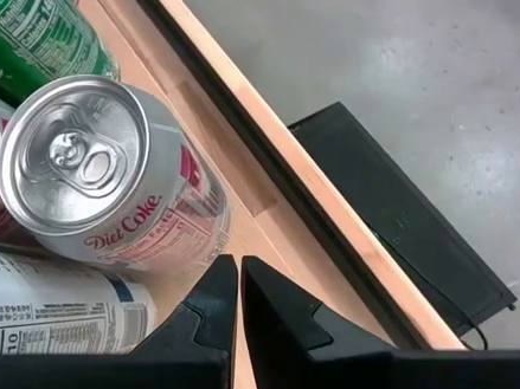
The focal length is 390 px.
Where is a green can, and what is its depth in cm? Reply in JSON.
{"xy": [25, 41], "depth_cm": 18.1}
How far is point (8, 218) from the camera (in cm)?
15.6
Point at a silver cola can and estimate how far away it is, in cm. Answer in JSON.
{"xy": [111, 189], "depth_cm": 11.7}
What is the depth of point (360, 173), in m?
0.706
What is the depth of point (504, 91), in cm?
116.0
